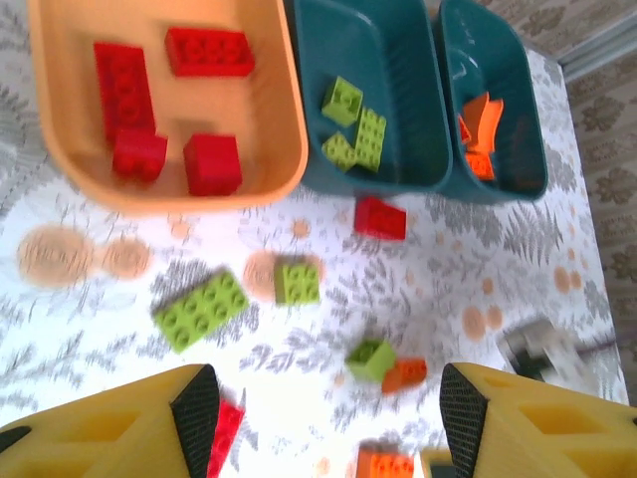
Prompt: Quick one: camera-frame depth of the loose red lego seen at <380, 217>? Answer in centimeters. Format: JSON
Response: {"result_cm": 37.0}

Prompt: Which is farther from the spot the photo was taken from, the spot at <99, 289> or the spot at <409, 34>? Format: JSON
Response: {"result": "spot at <409, 34>"}

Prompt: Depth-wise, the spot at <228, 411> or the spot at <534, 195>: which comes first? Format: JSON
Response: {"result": "spot at <228, 411>"}

